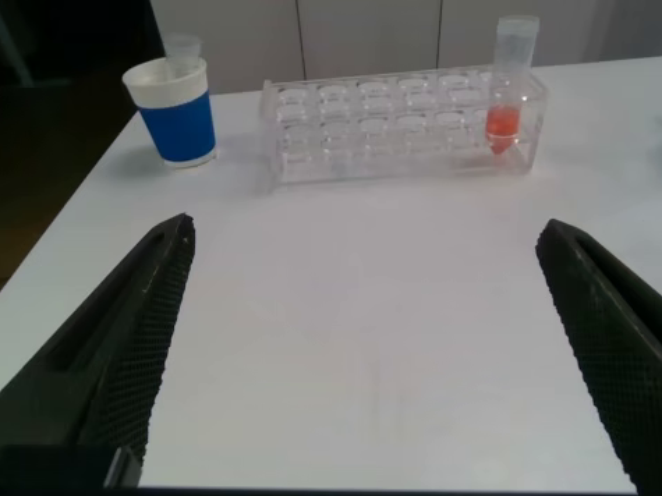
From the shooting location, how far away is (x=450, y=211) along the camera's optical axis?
372 mm

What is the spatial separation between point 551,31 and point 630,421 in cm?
124.8

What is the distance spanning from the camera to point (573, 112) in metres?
0.486

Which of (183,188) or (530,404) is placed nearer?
(530,404)

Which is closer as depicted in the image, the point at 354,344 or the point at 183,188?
the point at 354,344

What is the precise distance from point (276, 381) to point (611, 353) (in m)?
0.203

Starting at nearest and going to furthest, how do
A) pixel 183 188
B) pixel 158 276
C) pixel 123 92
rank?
pixel 158 276
pixel 183 188
pixel 123 92

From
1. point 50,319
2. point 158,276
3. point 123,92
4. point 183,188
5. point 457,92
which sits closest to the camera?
point 158,276

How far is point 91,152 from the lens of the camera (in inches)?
87.56

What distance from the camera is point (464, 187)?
39.7cm

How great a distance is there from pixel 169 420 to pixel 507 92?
0.350m

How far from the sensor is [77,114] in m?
2.570

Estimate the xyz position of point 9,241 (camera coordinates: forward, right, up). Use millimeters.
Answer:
(1727, -1259, 25)

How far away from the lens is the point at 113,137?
232.2 centimetres

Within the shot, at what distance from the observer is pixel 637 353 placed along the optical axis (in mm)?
82

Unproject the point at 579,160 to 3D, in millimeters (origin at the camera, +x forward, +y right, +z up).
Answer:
(414, 227, 80)

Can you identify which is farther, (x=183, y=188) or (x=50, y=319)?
(x=183, y=188)

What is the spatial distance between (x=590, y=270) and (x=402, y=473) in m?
0.163

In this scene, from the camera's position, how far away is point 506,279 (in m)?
0.310

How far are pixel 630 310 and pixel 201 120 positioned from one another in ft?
1.369

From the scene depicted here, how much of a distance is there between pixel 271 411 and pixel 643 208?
0.323 metres

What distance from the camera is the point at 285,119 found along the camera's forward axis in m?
0.373

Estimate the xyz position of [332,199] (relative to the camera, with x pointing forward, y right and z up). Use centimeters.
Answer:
(39.7, 0.1, 4.2)
